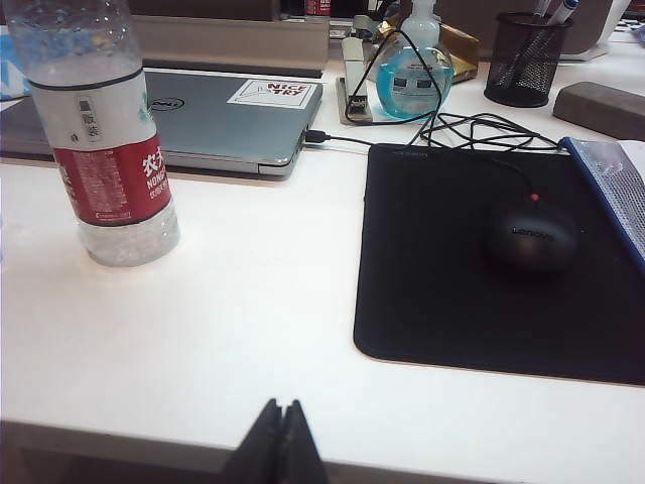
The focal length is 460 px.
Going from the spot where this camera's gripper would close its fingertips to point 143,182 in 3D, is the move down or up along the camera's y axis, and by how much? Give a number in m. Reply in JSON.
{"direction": "up", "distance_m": 0.074}

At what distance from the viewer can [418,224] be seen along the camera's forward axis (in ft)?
1.183

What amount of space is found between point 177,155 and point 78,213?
138 millimetres

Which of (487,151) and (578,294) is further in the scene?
(487,151)

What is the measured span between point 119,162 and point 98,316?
9.4 cm

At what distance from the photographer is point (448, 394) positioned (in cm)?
23.9

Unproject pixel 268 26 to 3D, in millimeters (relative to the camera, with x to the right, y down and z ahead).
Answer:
(-92, -329, 709)

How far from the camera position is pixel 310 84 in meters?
0.579

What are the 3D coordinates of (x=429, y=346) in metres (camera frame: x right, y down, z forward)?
(0.058, 0.060, 0.262)

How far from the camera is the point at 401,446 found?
0.215m

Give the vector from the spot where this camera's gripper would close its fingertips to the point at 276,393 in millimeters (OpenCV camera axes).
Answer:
(-18, 42, 142)

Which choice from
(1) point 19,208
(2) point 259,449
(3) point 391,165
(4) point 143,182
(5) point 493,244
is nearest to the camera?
(2) point 259,449

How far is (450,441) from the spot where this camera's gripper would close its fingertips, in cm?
15.1

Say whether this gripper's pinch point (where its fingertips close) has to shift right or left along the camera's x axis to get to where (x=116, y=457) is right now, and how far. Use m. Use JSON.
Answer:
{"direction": "left", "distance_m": 0.094}

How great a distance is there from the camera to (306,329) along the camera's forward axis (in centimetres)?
27.4

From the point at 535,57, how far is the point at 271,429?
0.607 meters

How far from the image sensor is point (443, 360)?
0.254m

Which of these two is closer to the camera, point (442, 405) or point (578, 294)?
point (442, 405)

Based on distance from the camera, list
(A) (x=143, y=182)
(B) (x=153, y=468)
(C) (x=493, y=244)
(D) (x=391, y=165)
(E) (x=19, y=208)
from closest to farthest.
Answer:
(B) (x=153, y=468)
(A) (x=143, y=182)
(C) (x=493, y=244)
(E) (x=19, y=208)
(D) (x=391, y=165)

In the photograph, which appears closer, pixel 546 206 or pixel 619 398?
pixel 619 398

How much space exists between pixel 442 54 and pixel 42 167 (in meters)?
0.426

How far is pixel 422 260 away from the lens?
12.75 inches

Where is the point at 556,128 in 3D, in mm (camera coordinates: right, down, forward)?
(265, -130, 534)

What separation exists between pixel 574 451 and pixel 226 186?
32.1 cm

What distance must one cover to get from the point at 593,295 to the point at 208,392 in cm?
24.3

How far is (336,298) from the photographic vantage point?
0.969 feet

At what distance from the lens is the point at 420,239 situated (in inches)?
13.55
